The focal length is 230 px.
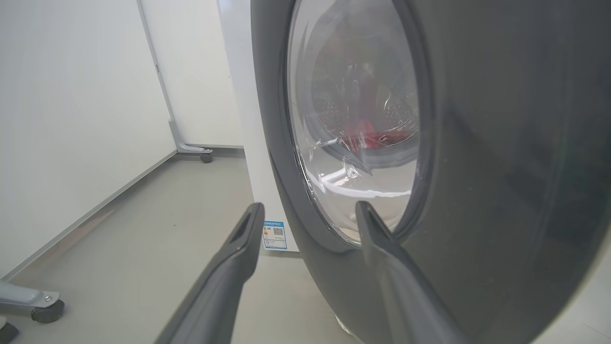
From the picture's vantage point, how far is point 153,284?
478 millimetres

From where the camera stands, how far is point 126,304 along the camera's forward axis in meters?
0.437

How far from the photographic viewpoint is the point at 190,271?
51.7cm

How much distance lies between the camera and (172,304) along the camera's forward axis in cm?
45.5

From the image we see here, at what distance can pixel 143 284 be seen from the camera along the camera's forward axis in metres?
0.475
